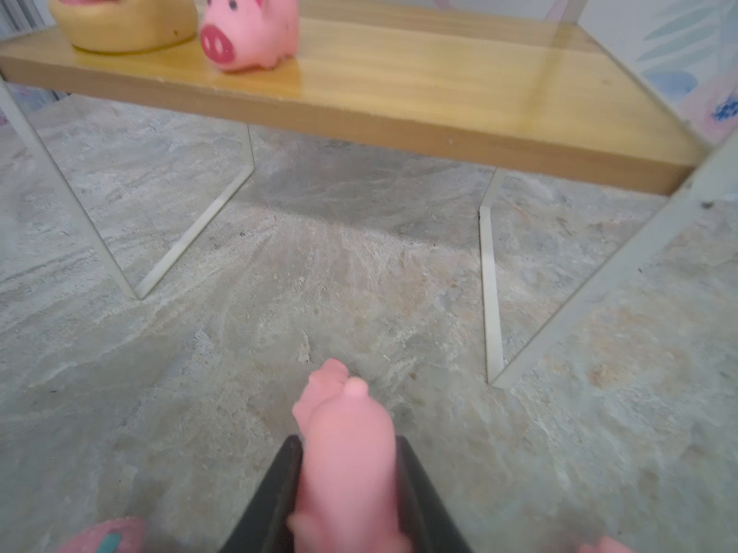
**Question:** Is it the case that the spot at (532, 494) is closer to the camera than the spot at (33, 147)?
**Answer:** Nope

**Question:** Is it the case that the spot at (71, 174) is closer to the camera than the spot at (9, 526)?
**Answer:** Nope

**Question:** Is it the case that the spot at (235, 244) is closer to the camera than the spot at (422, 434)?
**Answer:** Nope

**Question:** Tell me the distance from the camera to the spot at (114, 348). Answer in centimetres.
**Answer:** 21.2

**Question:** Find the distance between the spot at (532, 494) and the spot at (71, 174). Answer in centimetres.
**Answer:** 52.0

